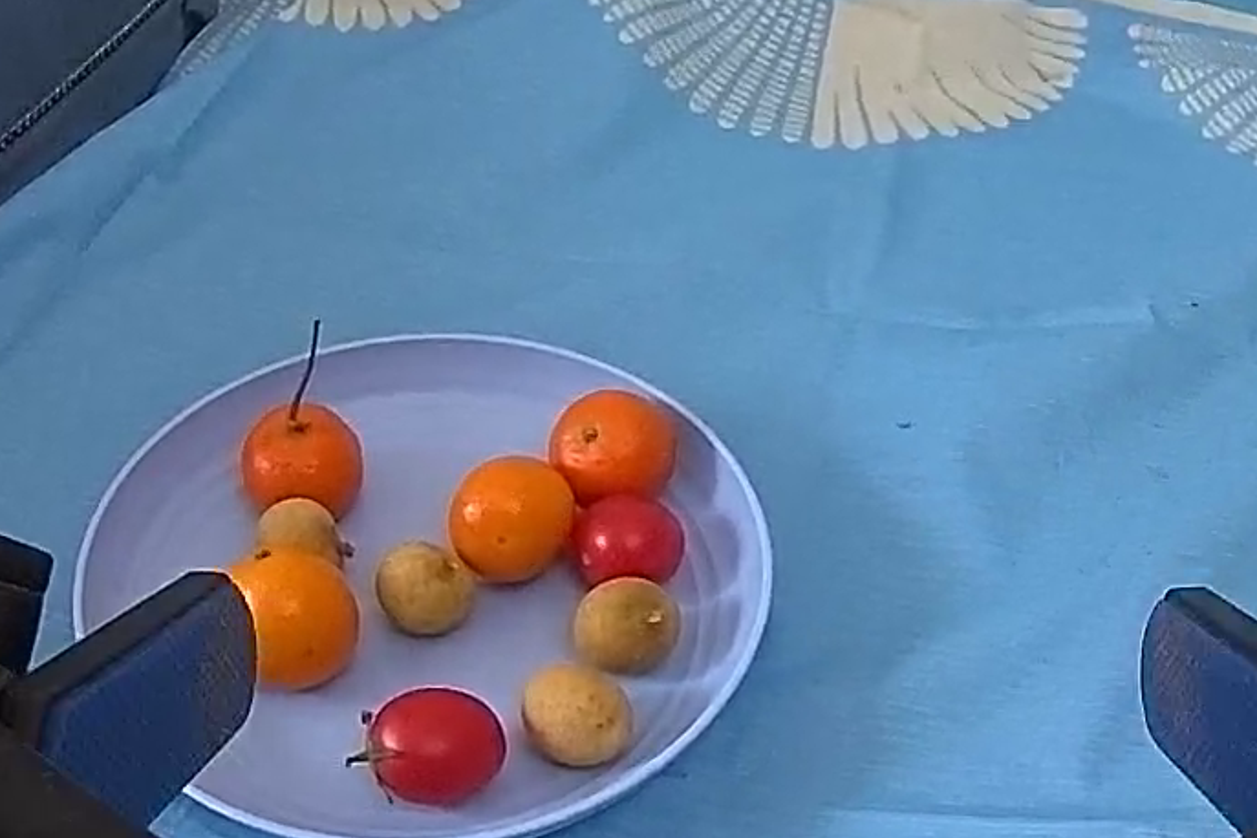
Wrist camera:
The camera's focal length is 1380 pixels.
[request] For my lab report, what is the width of the small orange at [507, 509]?
[reply] 3.4 cm
[request] Checking: how far is the blue cloth at [1036, 376] from the small orange at [507, 509]?
[reply] 19.0 cm
[request] In three-dimensional space, how far apart are the small round tan fruit at [425, 582] and the plate at [445, 401]?
[reply] 8.9 cm
[request] How far off is the blue cloth at [1036, 376] from whoever took this picture?
[reply] 45.6 cm
